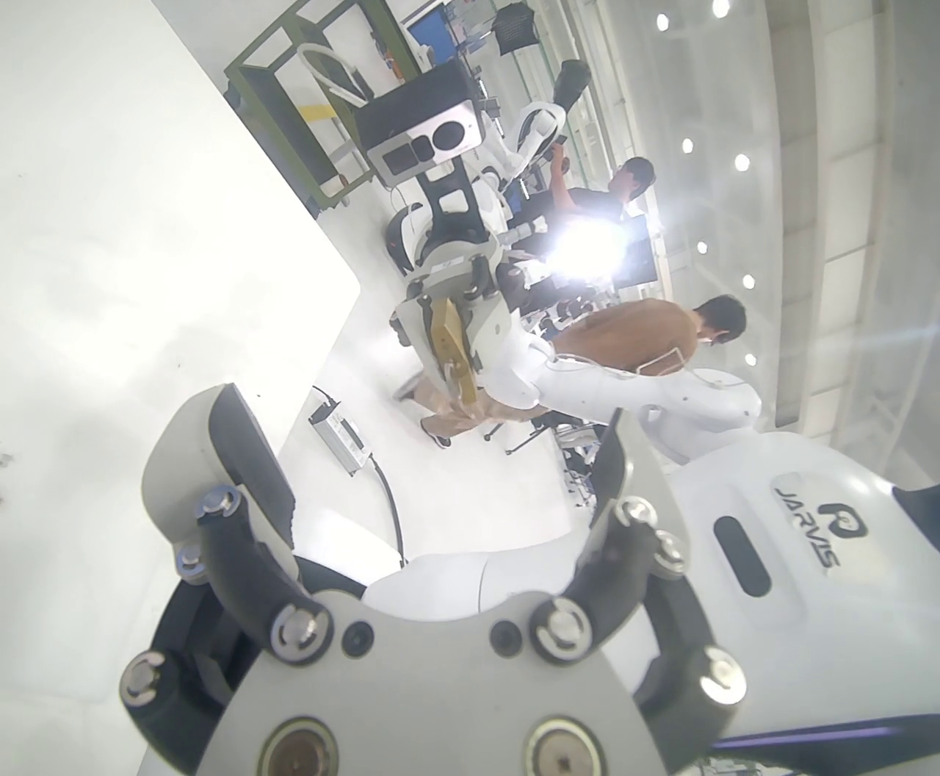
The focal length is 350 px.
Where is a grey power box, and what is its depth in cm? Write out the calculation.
Position in the image: (341, 435)
Opposite edges: (319, 407), (364, 465)
Span in pixels = sqrt((364 - 319)^2 + (465 - 407)^2) = 73 px
True span: about 27.7 cm
Distance from the camera = focal length * true span / span in pixels = 350 * 27.7 / 73 = 132.8 cm
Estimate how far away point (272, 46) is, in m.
1.821
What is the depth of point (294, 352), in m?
0.478
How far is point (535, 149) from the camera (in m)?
2.121
